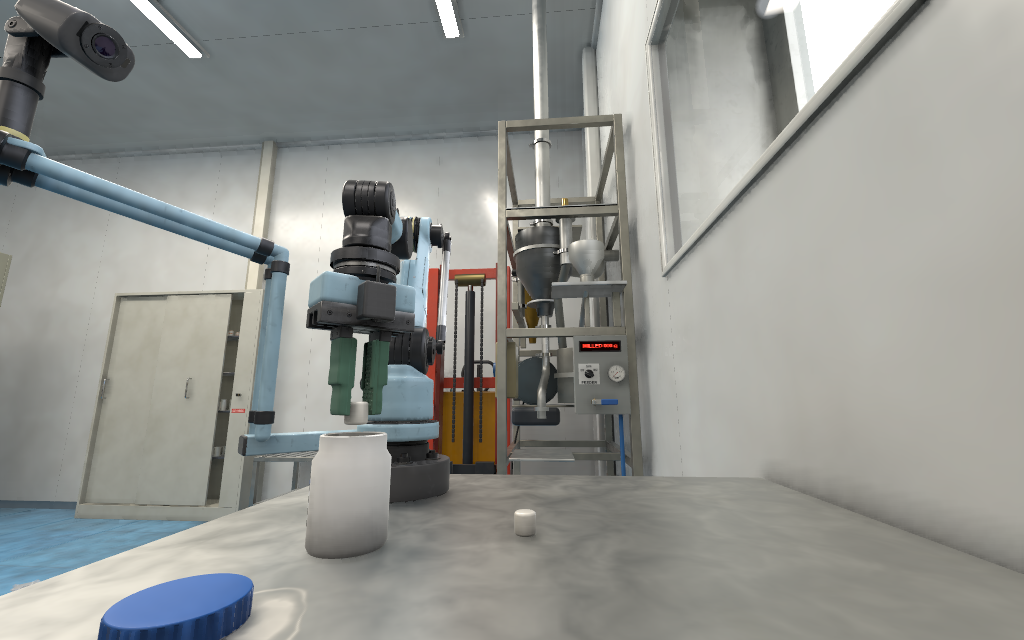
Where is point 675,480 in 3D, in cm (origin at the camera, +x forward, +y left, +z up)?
(69.6, -27.3, -26.8)

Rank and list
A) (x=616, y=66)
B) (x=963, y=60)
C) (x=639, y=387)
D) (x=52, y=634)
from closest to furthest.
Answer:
(x=52, y=634) < (x=963, y=60) < (x=639, y=387) < (x=616, y=66)

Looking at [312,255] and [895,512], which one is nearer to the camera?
[895,512]

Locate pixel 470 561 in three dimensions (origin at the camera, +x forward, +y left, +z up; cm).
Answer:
(34.9, 3.5, -20.3)

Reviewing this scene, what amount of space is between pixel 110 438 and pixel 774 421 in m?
4.533

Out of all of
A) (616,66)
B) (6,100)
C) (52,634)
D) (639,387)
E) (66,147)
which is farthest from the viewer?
(66,147)

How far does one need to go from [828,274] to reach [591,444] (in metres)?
1.869

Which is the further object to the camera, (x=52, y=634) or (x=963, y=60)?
(x=963, y=60)

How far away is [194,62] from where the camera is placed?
2.976 m

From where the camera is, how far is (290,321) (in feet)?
11.770

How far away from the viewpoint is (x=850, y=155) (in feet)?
1.649

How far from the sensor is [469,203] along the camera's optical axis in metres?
3.649

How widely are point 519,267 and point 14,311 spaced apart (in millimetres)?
5003

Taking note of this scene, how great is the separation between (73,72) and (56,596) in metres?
4.493

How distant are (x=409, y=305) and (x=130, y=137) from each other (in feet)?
16.615

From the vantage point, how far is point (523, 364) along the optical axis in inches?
77.31

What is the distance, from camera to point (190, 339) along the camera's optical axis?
338.3cm

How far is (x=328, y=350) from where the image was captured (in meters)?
3.508

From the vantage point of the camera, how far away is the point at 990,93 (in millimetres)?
344

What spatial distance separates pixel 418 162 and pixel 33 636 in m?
3.920

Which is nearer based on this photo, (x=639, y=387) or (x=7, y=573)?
(x=639, y=387)

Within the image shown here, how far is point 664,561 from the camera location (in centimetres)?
34.8

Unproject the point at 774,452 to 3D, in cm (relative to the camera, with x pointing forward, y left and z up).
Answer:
(68.6, -43.3, -21.8)
